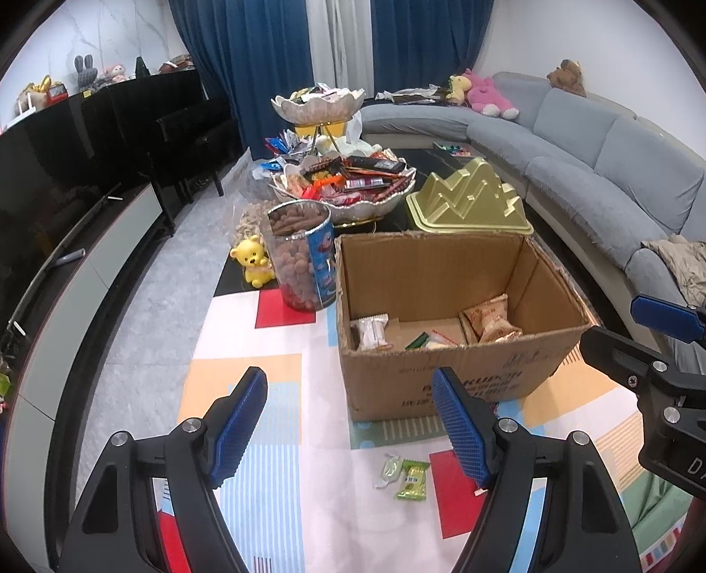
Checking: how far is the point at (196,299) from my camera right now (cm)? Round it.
105 cm
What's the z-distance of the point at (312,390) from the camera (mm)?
327 mm
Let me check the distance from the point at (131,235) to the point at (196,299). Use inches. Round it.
22 in
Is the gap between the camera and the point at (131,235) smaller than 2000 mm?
yep
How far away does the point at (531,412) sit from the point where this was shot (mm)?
274 mm
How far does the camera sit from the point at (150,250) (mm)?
1341 mm
